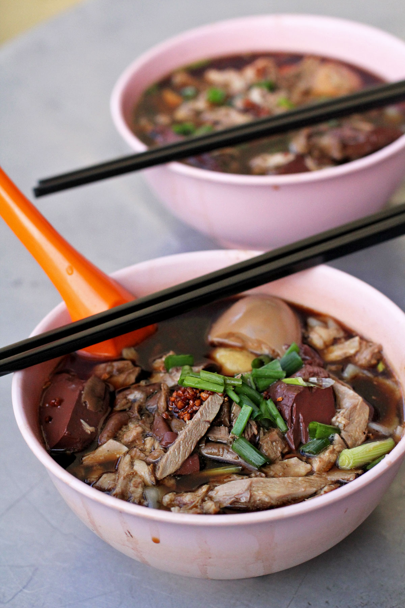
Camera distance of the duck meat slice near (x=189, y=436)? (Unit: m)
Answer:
0.367
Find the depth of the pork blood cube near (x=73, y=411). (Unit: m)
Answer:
0.378
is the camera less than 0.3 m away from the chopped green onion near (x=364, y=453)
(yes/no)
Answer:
No
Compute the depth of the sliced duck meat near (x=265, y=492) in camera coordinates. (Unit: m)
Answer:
0.344
